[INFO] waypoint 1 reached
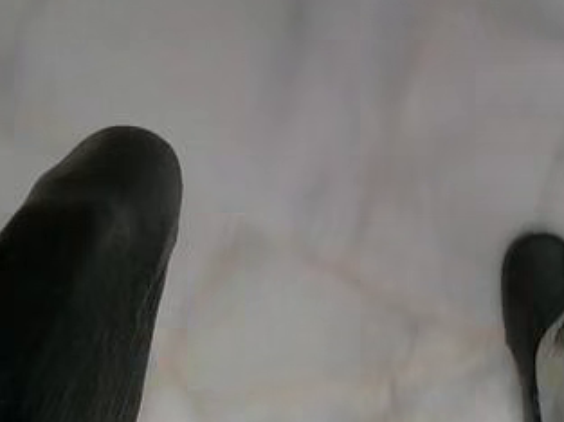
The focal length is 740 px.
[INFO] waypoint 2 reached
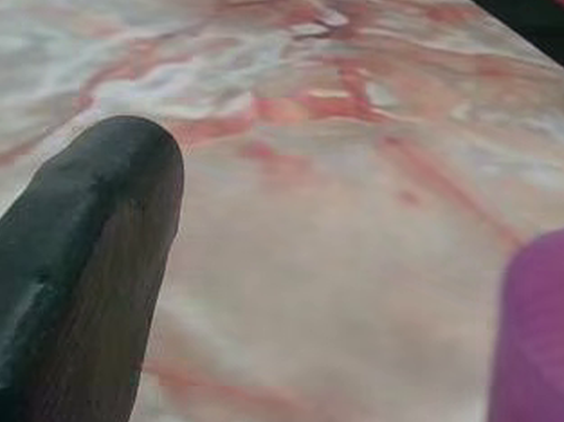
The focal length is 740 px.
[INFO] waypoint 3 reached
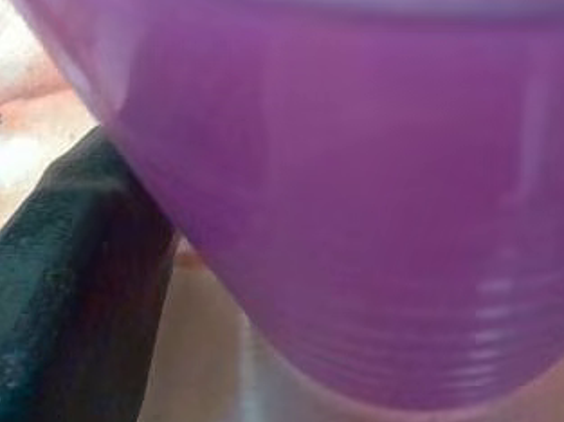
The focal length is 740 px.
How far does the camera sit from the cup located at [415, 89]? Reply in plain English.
From the viewpoint of this photo, the cup located at [415, 89] is 2.8 in away.
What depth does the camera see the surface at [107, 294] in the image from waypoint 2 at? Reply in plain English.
The surface at [107, 294] in the image from waypoint 2 sits 3.1 in from the camera.
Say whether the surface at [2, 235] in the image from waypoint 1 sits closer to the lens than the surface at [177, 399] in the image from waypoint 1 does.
yes
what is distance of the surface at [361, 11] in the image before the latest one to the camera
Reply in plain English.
The camera's distance to the surface at [361, 11] in the image before the latest one comes out to 22.0 in.
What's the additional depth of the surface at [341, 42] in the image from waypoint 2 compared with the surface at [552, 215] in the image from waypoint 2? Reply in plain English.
Relative to the surface at [552, 215] in the image from waypoint 2, the surface at [341, 42] in the image from waypoint 2 is further back by 6.8 in.
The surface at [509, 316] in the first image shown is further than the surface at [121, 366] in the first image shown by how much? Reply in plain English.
Along the optical axis, the surface at [509, 316] in the first image shown is offset behind the surface at [121, 366] in the first image shown by 19.7 in.
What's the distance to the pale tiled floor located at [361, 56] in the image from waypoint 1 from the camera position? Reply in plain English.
From the look of it, the pale tiled floor located at [361, 56] in the image from waypoint 1 is 23.4 in from the camera.
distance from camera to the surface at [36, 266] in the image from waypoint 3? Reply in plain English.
The image puts the surface at [36, 266] in the image from waypoint 3 at a depth of 2.6 in.
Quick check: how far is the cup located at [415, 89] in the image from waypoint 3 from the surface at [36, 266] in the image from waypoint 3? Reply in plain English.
The distance of the cup located at [415, 89] in the image from waypoint 3 from the surface at [36, 266] in the image from waypoint 3 is about 1.5 in.
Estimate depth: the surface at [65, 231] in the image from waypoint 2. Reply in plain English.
Looking through the camera, the surface at [65, 231] in the image from waypoint 2 is about 3.0 in away.
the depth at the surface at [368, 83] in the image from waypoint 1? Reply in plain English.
Measured from the camera, the surface at [368, 83] in the image from waypoint 1 is 23.5 in away.
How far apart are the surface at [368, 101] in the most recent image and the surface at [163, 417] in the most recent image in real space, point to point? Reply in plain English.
The direct distance between the surface at [368, 101] in the most recent image and the surface at [163, 417] in the most recent image works out to 2.1 in.
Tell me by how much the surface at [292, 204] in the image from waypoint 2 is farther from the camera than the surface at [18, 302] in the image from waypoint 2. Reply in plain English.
How much farther the surface at [292, 204] in the image from waypoint 2 is than the surface at [18, 302] in the image from waypoint 2 from the camera: 10.3 in.
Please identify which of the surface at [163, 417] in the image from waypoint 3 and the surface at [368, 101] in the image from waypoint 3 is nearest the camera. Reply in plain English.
Between the surface at [368, 101] in the image from waypoint 3 and the surface at [163, 417] in the image from waypoint 3, the nearer to the camera turns out to be the surface at [368, 101] in the image from waypoint 3.
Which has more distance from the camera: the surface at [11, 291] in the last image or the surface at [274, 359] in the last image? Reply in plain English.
Of the pair the surface at [274, 359] in the last image and the surface at [11, 291] in the last image, the one farther out is the surface at [274, 359] in the last image.
